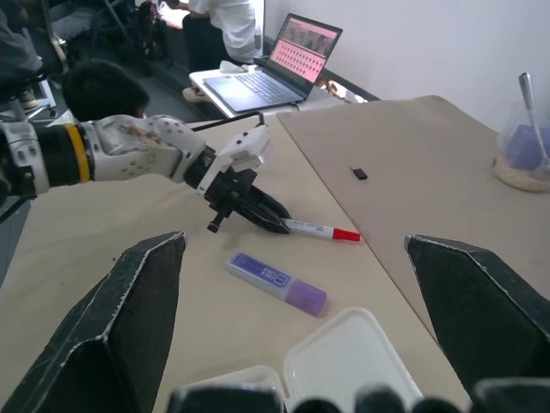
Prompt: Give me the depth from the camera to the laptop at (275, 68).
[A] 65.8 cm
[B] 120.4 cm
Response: B

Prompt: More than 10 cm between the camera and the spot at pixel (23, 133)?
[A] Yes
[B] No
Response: A

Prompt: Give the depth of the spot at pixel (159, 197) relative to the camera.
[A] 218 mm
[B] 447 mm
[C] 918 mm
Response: B

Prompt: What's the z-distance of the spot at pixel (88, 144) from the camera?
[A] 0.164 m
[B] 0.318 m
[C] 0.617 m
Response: B

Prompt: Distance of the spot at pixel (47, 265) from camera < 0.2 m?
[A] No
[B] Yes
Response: A

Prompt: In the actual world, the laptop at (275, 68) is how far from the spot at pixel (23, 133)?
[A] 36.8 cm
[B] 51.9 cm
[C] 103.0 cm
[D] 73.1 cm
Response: C

